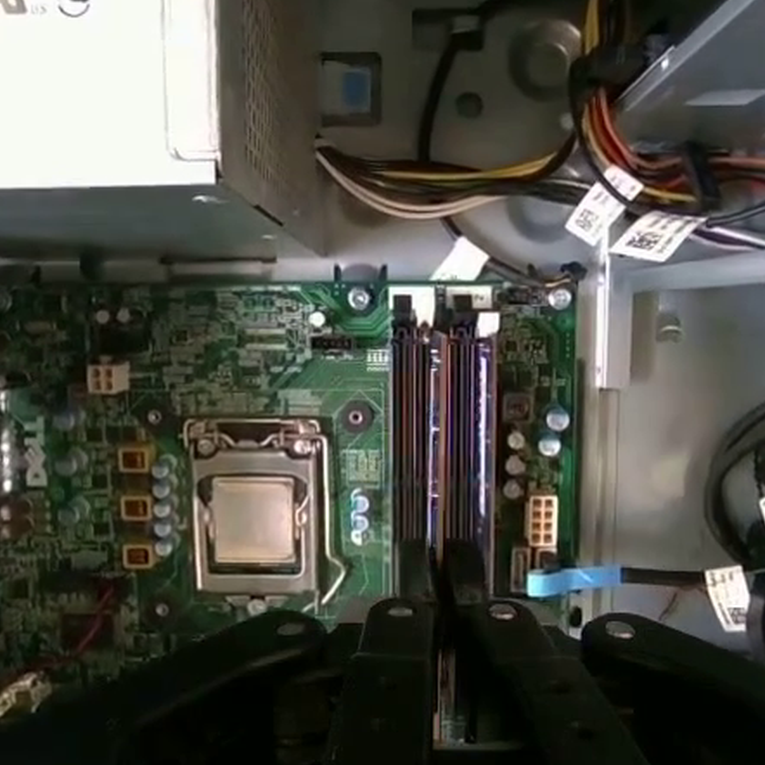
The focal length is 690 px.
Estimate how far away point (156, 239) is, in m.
0.190
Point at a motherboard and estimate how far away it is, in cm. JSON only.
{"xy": [154, 466], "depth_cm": 24.9}
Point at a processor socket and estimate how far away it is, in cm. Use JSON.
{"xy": [258, 468], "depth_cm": 25.2}
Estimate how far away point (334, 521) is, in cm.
25.7
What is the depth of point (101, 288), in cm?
25.0
